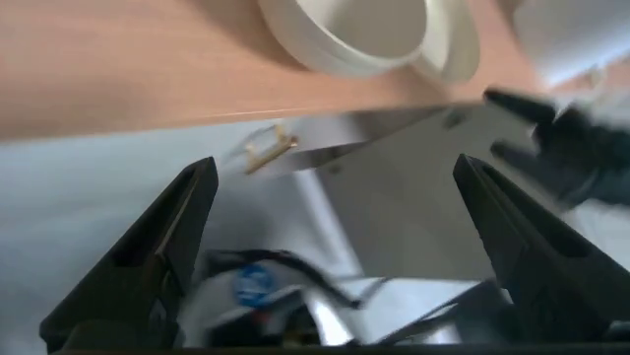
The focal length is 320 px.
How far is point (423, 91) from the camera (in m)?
0.34
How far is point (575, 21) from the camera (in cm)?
46.7
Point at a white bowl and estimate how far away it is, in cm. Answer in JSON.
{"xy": [359, 37], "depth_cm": 27.4}
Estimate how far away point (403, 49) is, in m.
0.24
